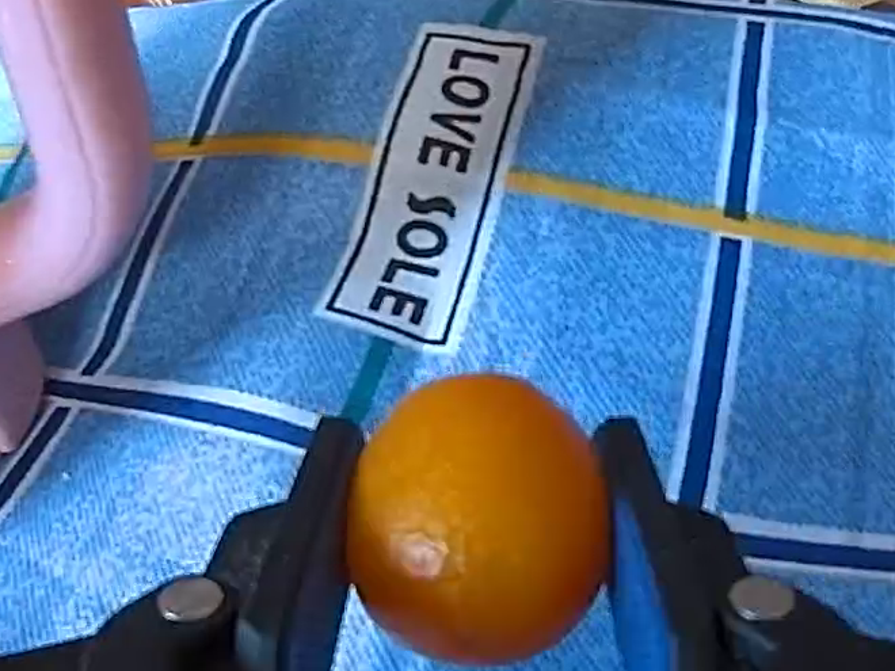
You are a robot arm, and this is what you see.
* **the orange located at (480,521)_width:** 34 mm
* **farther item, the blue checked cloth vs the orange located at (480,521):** the blue checked cloth
